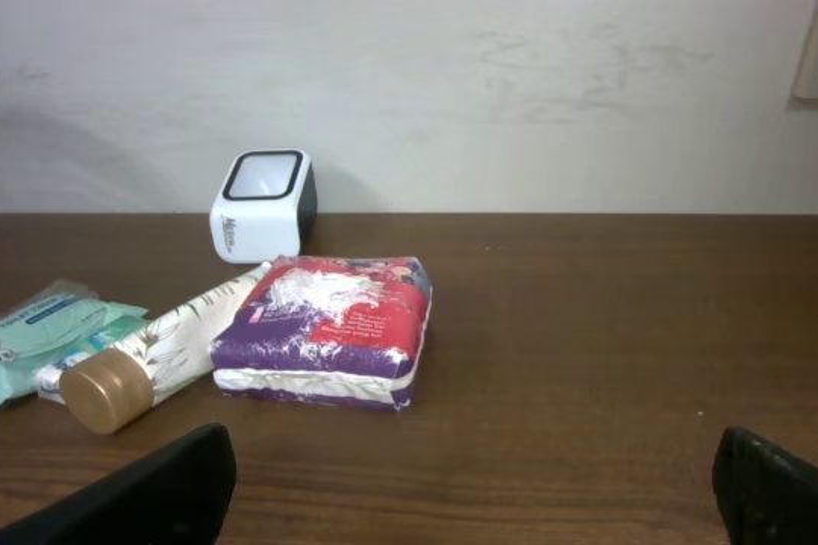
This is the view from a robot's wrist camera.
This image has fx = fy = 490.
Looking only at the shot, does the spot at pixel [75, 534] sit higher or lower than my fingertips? lower
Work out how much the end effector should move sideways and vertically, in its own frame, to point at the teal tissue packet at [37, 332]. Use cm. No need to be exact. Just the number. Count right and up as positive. -31, -11
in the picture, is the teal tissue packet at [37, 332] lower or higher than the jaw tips higher
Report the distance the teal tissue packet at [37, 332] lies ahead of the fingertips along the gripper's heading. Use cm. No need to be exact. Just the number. 22
